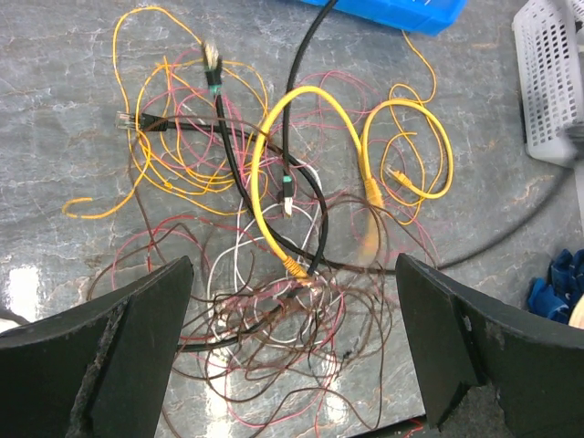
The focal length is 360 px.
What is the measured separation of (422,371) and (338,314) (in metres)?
0.269

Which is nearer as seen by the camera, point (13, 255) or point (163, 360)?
point (163, 360)

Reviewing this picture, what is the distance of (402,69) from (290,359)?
0.401 meters

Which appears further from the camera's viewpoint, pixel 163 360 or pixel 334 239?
pixel 334 239

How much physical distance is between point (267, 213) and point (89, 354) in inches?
11.14

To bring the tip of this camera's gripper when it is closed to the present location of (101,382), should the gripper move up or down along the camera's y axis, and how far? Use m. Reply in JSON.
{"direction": "down", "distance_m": 0.019}

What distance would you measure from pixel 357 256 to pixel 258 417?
19.1 centimetres

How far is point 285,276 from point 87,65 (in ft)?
0.835

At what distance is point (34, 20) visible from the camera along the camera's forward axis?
283 millimetres

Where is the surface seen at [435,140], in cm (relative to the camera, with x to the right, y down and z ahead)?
(19.5, -11.3, 50.2)

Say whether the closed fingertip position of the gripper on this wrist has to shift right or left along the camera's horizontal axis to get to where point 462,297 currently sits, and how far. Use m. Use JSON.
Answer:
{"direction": "right", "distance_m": 0.046}

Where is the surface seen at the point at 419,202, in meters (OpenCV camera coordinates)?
(0.160, -0.024, 0.468)

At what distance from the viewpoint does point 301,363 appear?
0.354 m

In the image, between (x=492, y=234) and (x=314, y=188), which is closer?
(x=314, y=188)

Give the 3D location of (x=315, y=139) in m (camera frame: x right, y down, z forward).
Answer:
(0.020, -0.091, 0.400)

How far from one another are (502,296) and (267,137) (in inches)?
16.69

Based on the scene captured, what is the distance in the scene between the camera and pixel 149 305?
10.8cm

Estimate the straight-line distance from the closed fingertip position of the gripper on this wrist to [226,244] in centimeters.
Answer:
19.5

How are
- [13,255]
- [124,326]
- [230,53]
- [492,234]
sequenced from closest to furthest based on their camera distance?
[124,326] → [13,255] → [230,53] → [492,234]

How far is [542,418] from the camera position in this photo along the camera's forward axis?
2.52 inches

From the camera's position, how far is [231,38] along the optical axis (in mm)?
366

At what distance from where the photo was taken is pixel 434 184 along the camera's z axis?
488 mm

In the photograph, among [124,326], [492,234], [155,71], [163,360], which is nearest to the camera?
[124,326]

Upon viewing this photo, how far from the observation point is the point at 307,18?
420 millimetres

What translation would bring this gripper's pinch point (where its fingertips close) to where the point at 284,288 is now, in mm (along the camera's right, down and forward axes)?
(-11, 49, 204)

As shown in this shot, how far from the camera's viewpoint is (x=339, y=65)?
1.424ft

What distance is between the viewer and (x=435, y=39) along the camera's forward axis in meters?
0.537
